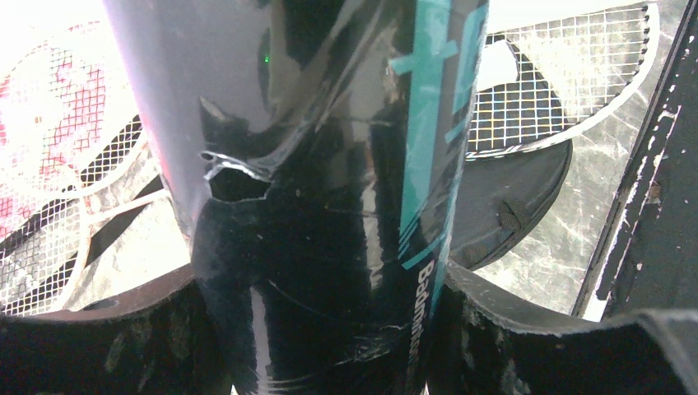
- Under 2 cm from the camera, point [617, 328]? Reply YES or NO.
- NO
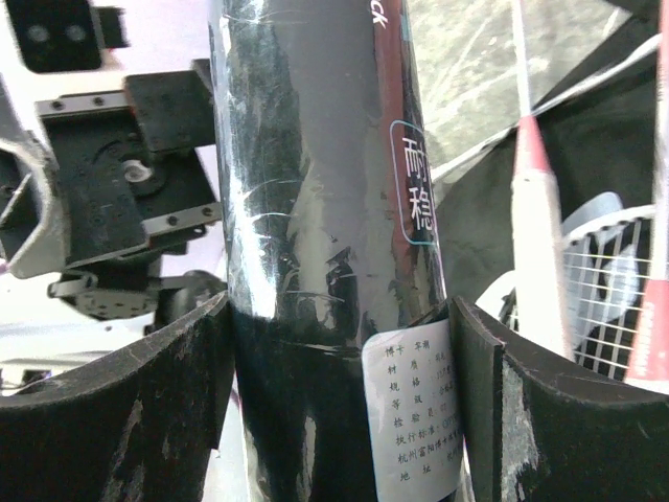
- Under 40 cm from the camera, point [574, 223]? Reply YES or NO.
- YES
